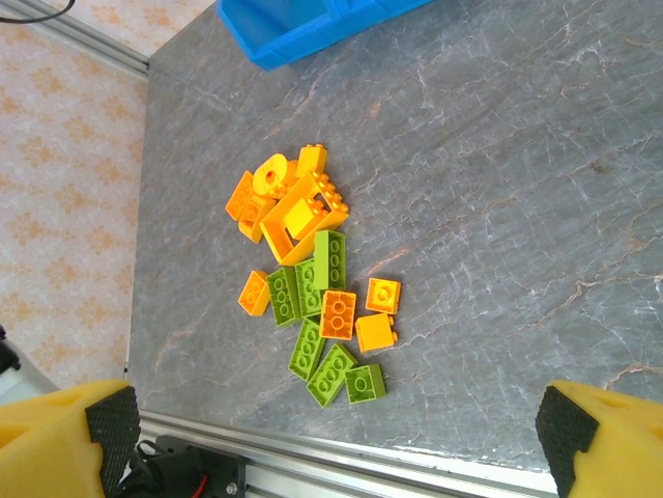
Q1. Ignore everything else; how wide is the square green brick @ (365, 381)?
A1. 3.7cm

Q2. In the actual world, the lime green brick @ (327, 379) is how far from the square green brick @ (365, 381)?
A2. 5.6cm

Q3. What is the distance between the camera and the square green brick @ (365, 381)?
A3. 39.2cm

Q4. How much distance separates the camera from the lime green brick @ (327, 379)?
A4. 43.2cm

